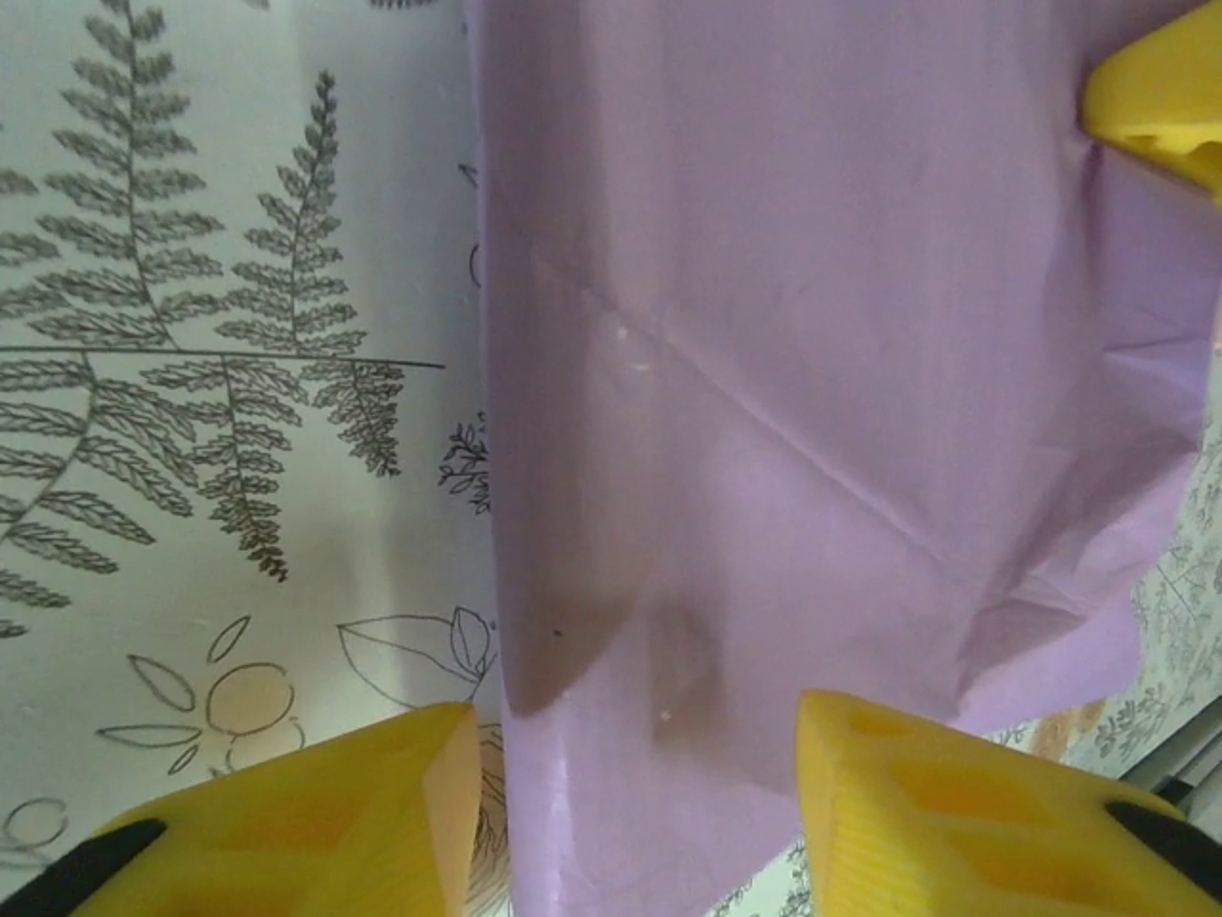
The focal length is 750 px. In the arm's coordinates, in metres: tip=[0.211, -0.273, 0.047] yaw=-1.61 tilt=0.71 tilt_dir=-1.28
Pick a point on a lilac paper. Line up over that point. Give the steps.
Lilac paper: at (850, 342)
Spot straight below the gripper: (510, 646)
Offset right in the picture: about 0.072 m
Offset up in the picture: about 0.043 m
Picture right, in the arm's axes = (cos(yaw), sin(yaw)) = (cos(-1.61), sin(-1.61)) = (-0.039, -0.999)
Picture up, in the arm's axes = (-sin(yaw), cos(yaw)) = (0.999, -0.039)
Move = offset right * picture right + offset up * picture up = 0.072 * (-0.039, -0.999) + 0.043 * (0.999, -0.039) = (0.040, -0.074) m
Target = tip + move = (0.211, -0.273) + (0.040, -0.074) = (0.251, -0.347) m
Length of the move = sqrt(0.040^2 + (-0.074)^2) = 0.084 m
Lined up before moving (within 0.02 m)? 0.084 >= 0.02, so no
